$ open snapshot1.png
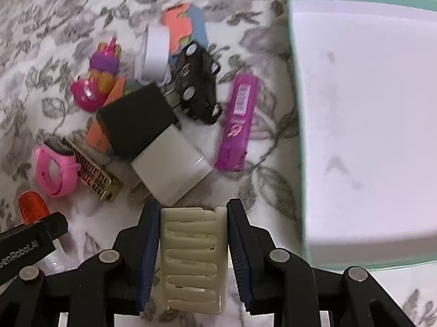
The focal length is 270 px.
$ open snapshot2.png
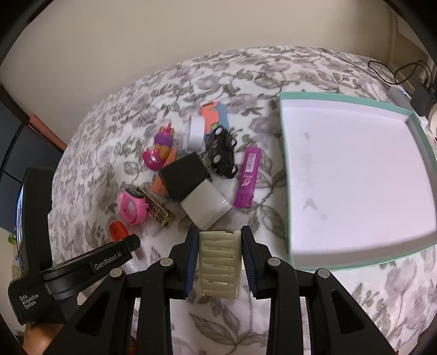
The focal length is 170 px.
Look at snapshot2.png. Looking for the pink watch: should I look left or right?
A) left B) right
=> A
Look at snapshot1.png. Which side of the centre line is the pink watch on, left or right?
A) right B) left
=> B
